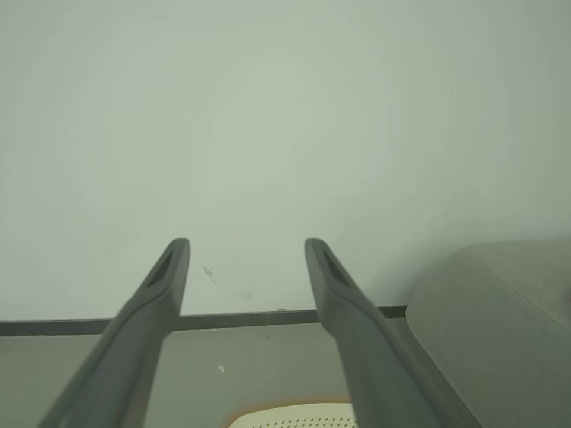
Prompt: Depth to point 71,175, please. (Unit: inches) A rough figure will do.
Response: 17 inches.

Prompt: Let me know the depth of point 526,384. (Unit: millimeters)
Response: 448 millimeters.

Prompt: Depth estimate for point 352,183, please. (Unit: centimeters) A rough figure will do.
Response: 59 centimeters.

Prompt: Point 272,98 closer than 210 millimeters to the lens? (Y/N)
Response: N.

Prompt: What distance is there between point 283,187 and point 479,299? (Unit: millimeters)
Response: 396 millimeters.

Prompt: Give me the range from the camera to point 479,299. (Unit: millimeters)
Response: 539 millimeters.

